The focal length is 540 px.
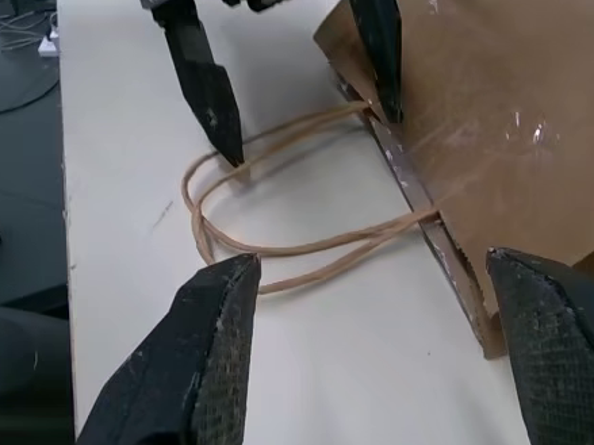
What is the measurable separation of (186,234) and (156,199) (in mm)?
25

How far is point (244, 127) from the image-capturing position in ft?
0.87

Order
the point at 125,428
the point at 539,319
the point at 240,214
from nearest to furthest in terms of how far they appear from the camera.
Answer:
1. the point at 125,428
2. the point at 539,319
3. the point at 240,214

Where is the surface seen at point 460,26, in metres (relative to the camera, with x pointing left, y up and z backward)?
(-0.068, 0.082, -0.217)

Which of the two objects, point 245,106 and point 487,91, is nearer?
point 487,91

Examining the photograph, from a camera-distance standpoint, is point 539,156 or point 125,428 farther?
point 539,156

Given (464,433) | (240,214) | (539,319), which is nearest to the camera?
(539,319)

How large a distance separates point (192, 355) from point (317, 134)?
0.662 feet

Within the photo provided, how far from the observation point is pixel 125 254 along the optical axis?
22.3cm

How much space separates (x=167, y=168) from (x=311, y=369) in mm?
120

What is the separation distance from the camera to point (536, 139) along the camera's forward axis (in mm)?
180

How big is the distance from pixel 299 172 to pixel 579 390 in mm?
187

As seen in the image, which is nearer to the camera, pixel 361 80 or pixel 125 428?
pixel 125 428

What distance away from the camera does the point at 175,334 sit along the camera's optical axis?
0.231 feet

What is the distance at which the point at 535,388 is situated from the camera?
8.0 cm

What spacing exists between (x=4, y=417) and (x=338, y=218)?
0.809 feet

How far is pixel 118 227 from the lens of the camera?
23.2 centimetres

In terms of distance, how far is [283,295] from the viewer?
20.7 centimetres

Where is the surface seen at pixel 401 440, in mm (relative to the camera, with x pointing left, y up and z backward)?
(-33, -70, -168)

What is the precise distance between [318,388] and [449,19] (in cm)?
15.9

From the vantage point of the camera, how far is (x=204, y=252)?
21.8cm

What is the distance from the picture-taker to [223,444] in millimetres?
72

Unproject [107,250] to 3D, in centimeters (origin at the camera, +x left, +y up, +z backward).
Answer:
(7.9, -1.2, -22.5)
